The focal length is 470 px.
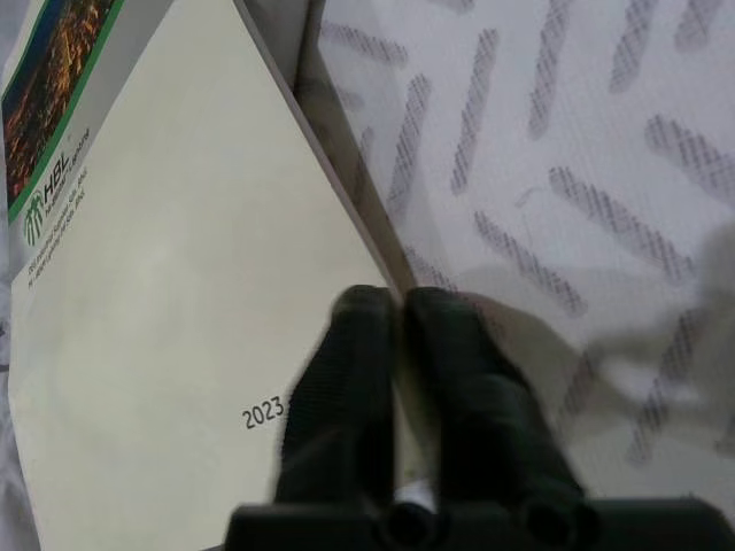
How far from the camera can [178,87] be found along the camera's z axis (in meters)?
0.134

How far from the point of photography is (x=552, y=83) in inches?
3.45

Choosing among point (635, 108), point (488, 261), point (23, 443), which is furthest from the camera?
point (23, 443)

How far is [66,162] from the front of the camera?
0.173m

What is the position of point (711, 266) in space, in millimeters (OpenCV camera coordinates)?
(56, -1, 76)

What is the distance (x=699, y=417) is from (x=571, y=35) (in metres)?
0.072

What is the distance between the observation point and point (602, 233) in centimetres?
8.6

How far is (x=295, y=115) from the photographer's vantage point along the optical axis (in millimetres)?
115

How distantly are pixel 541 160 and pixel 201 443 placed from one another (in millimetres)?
112

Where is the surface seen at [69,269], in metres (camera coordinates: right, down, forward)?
(-0.111, -0.001, 0.173)

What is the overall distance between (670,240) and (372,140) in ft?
0.224

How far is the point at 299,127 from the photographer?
114 millimetres

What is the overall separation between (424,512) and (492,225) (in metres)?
0.063

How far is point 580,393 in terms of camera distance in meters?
0.092

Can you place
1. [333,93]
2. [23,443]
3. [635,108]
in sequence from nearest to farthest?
[635,108] < [333,93] < [23,443]

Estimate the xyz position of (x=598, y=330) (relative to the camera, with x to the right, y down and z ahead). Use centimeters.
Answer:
(4.4, 1.1, 8.8)

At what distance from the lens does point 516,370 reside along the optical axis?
0.082 metres

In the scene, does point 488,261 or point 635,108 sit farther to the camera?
point 488,261

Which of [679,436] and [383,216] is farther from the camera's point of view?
[383,216]

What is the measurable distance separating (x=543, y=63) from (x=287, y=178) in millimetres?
62

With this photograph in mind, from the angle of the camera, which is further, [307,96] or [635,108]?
[307,96]

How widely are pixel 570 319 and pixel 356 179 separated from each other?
0.061 m

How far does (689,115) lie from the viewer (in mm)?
75
